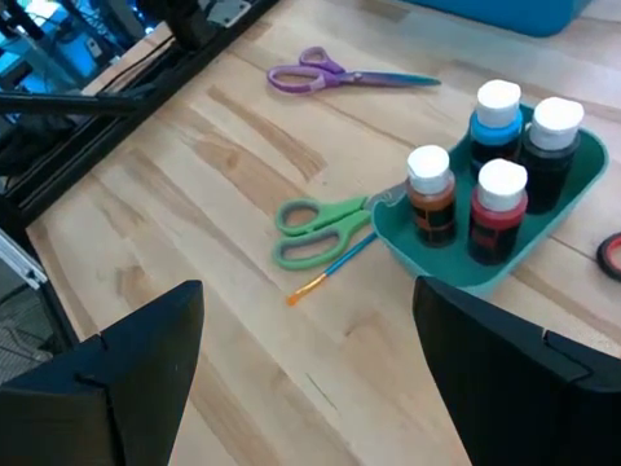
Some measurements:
Which side of centre, left or right, is the only one the part of the small teal tub at x=468, y=264 is present in?
right

Is the left half of the image free of the part of the small teal tub at x=468, y=264?
yes

